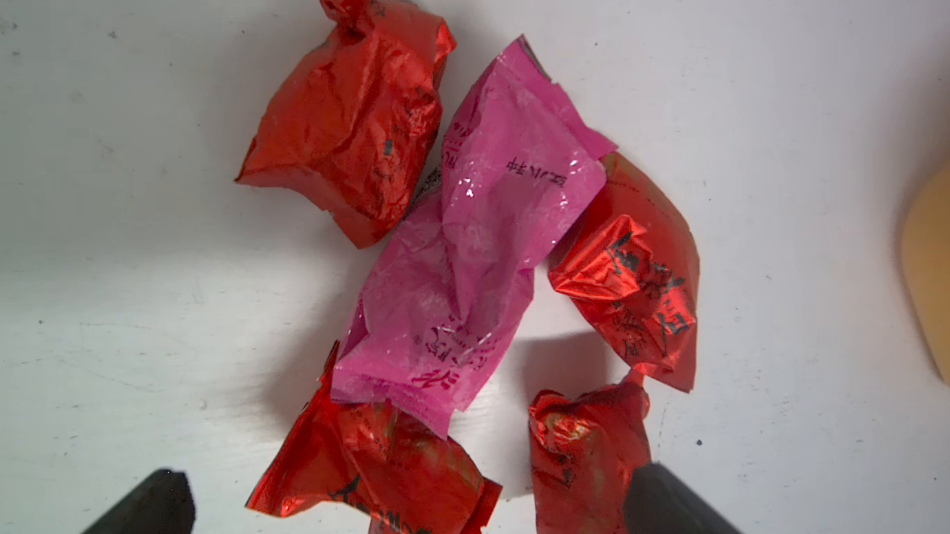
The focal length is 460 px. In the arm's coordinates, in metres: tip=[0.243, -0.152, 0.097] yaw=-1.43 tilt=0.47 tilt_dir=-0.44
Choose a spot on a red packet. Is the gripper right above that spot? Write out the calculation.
Red packet: pixel (348, 126)
Spot straight below the gripper: (367, 375)
Gap right in the image ≈ -0.006 m
Gap up in the image ≈ 0.075 m
Image right, in the arm's axes = (cos(yaw), sin(yaw)) = (cos(-1.43), sin(-1.43)) = (0.140, -0.990)
Image up, in the arm's axes = (-sin(yaw), cos(yaw)) = (0.990, 0.140)
Move = gap right * image right + gap up * image up = -0.006 * (0.140, -0.990) + 0.075 * (0.990, 0.140) = (0.073, 0.016) m
Target = tip + move = (0.243, -0.152) + (0.073, 0.016) = (0.316, -0.136) m
Distance to move = sqrt(0.073^2 + 0.016^2) = 0.075 m
Lined up (within 0.02 m)? 0.075 >= 0.02, so no
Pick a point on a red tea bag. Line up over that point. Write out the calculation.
Red tea bag: pixel (362, 457)
Spot straight below the gripper: (367, 375)
Gap right in the image ≈ -0.003 m
Gap up in the image ≈ -0.023 m
Image right, in the arm's axes = (cos(yaw), sin(yaw)) = (cos(-1.43), sin(-1.43)) = (0.140, -0.990)
Image up, in the arm's axes = (-sin(yaw), cos(yaw)) = (0.990, 0.140)
Move = gap right * image right + gap up * image up = -0.003 * (0.140, -0.990) + (-0.023) * (0.990, 0.140) = (-0.023, 0.000) m
Target = tip + move = (0.243, -0.152) + (-0.023, 0.000) = (0.220, -0.152) m
Distance to move = sqrt((-0.023)^2 + 0.000^2) = 0.023 m
Lined up before the move (within 0.02 m)? 0.023 >= 0.02, so no
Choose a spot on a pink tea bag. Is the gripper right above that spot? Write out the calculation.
Pink tea bag: pixel (449, 285)
Spot straight below the gripper: (367, 375)
Gap right in the image ≈ 0.026 m
Gap up in the image ≈ 0.028 m
Image right, in the arm's axes = (cos(yaw), sin(yaw)) = (cos(-1.43), sin(-1.43)) = (0.140, -0.990)
Image up, in the arm's axes = (-sin(yaw), cos(yaw)) = (0.990, 0.140)
Move = gap right * image right + gap up * image up = 0.026 * (0.140, -0.990) + 0.028 * (0.990, 0.140) = (0.031, -0.022) m
Target = tip + move = (0.243, -0.152) + (0.031, -0.022) = (0.274, -0.174) m
Distance to move = sqrt(0.031^2 + (-0.022)^2) = 0.038 m
Lined up (within 0.02 m)? 0.038 >= 0.02, so no
